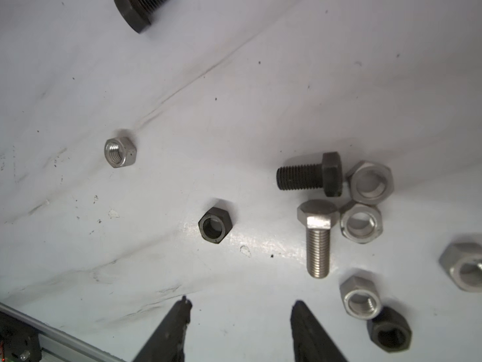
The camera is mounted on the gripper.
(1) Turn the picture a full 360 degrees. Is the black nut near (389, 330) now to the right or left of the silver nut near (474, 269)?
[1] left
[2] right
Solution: [1] left
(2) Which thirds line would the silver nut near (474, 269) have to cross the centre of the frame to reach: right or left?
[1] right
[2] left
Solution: [2] left
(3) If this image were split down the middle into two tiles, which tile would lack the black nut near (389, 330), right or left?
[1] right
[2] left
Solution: [2] left
